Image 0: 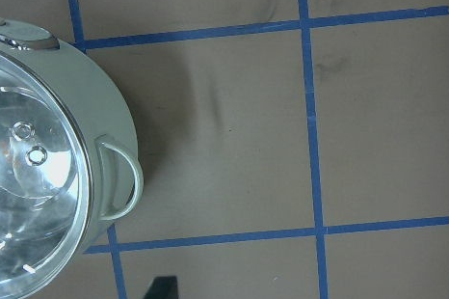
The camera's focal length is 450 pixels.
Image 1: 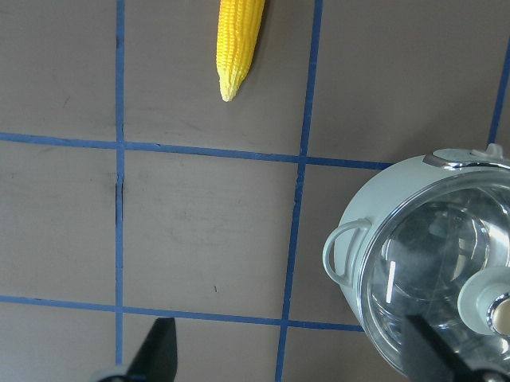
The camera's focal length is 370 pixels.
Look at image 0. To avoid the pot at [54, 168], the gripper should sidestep right.
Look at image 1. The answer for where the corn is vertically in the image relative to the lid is up.
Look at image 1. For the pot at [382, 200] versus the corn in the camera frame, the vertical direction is down.
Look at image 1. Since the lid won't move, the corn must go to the right in the image to meet it.
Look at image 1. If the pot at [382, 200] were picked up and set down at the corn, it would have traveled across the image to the left.
